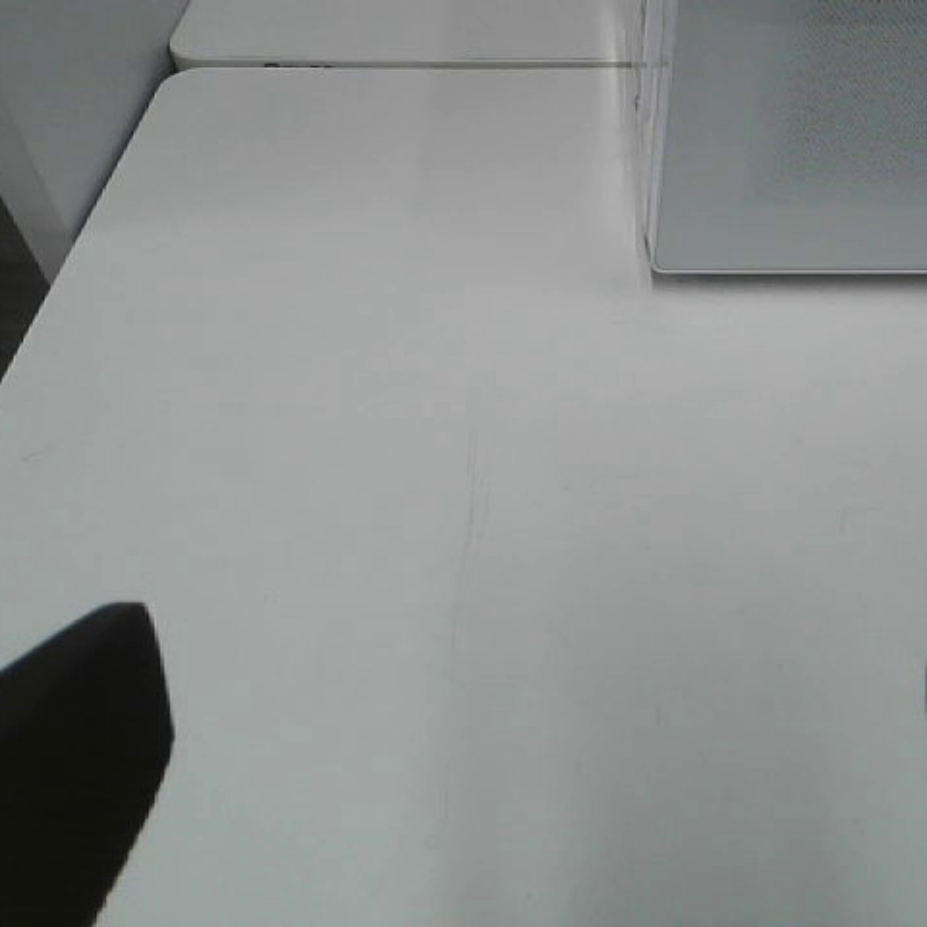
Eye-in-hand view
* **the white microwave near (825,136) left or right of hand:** Right.
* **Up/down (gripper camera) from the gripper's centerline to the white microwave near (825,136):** Up.
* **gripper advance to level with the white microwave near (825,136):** 15 inches.
